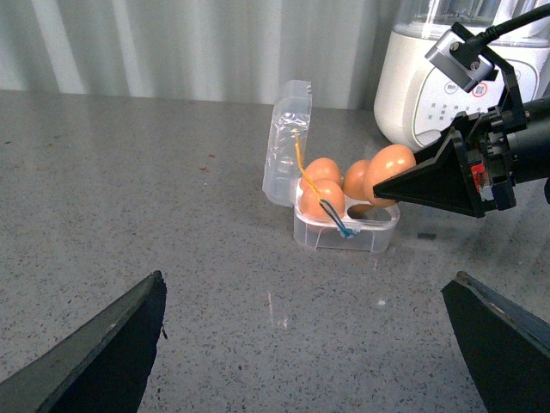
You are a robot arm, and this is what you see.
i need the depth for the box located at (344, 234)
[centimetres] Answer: about 30.2 cm
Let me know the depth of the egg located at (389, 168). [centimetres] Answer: about 29.1 cm
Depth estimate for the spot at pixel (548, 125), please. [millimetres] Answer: about 219 mm
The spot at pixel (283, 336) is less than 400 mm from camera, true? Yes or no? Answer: yes
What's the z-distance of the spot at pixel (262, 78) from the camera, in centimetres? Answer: about 72.9 cm
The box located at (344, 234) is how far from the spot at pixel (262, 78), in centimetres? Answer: about 53.1 cm
